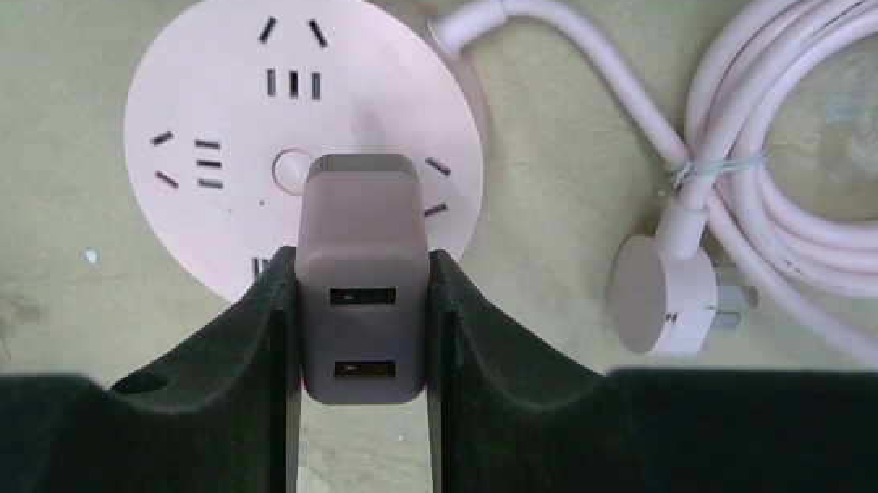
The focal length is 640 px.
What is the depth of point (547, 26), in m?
0.182
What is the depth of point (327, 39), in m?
0.166
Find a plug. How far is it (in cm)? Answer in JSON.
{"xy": [363, 254], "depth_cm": 11.9}
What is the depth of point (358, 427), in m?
0.263
